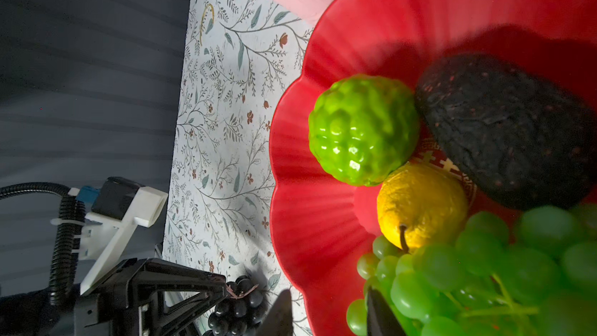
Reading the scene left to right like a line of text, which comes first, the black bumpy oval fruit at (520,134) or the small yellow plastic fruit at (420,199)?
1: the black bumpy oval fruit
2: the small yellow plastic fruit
2
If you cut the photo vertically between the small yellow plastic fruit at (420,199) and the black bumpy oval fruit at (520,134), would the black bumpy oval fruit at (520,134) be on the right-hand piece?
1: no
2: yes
2
